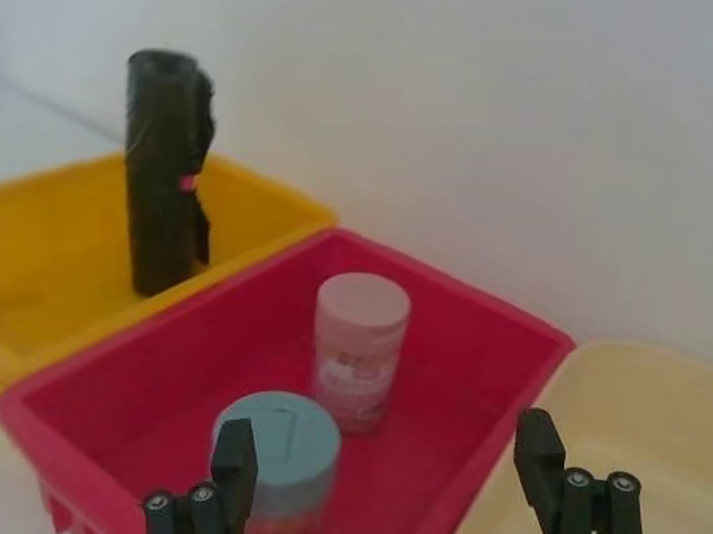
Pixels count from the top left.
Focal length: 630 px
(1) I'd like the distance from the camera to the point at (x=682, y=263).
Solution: 38.2cm
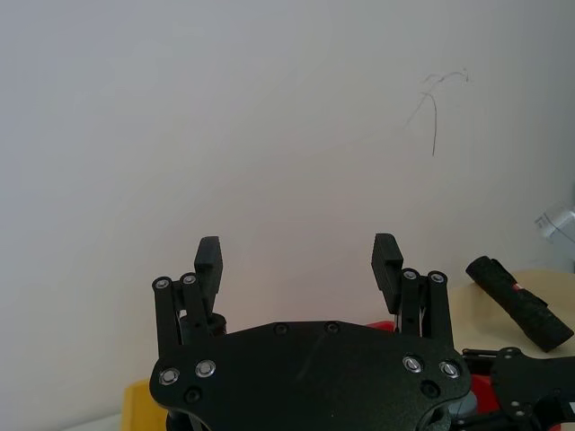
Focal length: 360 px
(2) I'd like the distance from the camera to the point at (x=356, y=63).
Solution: 52.0cm
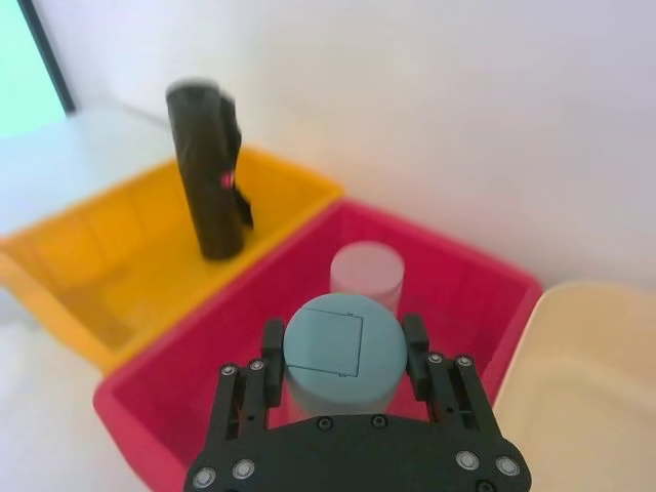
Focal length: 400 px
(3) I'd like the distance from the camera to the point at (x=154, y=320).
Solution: 34.3cm
